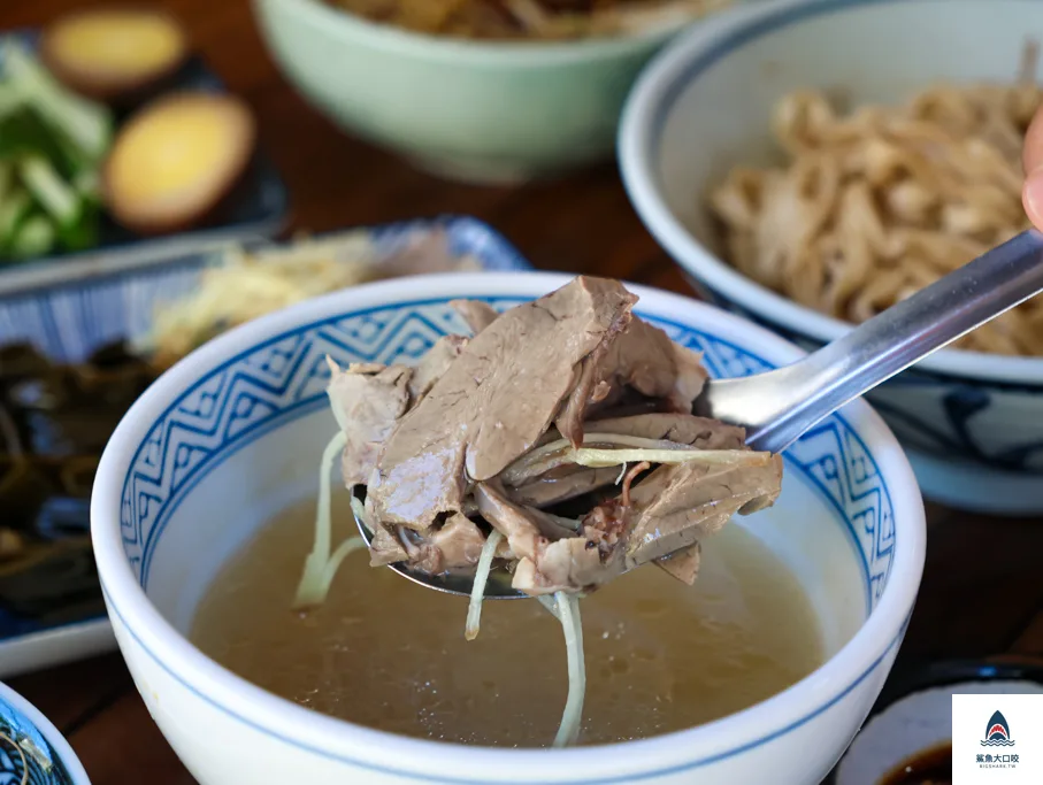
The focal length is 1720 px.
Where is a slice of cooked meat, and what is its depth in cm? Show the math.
Position in the image: (492, 401)
Opposite edges: (377, 518), (612, 282)
Size in pixels = √((612 − 377)² + (518 − 282)²) = 333 px
True size ≈ 4.9 cm
Depth = focal length × true size ÷ size in pixels = 1720 × 4.9 ÷ 333 = 25.3 cm
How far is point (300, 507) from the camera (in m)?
0.30
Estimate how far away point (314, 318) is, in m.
0.29
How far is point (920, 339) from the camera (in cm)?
26.0
